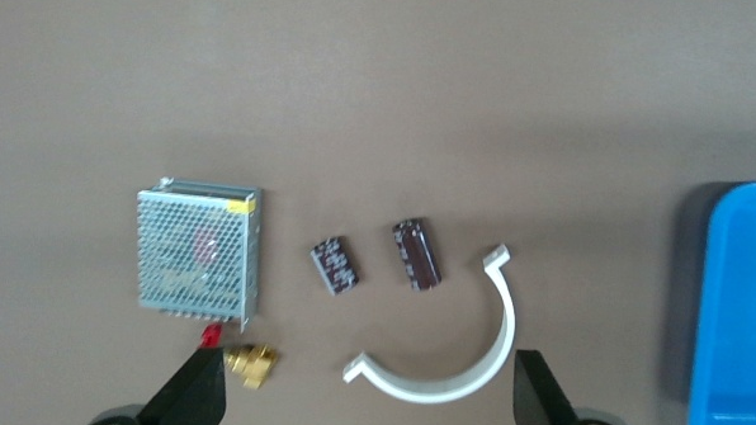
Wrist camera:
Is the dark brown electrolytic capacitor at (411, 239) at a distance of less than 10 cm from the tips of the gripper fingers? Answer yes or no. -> No.
